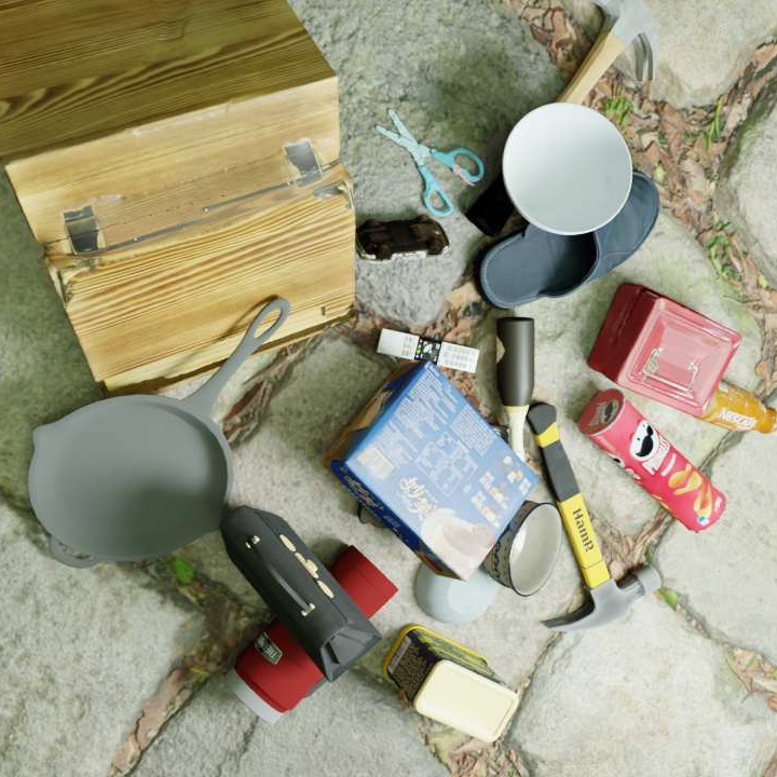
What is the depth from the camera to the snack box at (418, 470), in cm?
111.4
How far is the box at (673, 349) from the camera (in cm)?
125.5
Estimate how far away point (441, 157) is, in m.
1.10
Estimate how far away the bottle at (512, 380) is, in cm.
118.8
